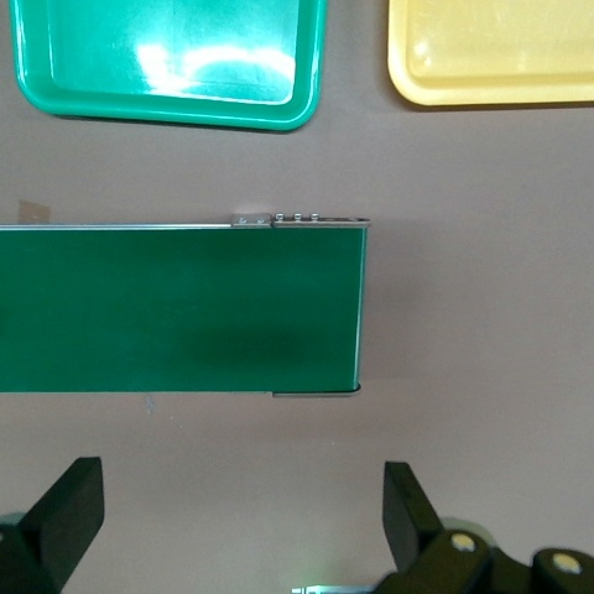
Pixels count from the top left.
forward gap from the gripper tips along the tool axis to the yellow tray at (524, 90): 26.3 centimetres
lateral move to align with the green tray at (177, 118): Left: 7.3 centimetres
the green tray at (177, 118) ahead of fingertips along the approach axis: 26.5 centimetres
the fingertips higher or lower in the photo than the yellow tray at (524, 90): Lower
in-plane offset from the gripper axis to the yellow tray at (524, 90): Right: 22.1 centimetres / up: 20.7 centimetres
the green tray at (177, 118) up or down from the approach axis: Up
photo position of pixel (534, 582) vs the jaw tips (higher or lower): Lower
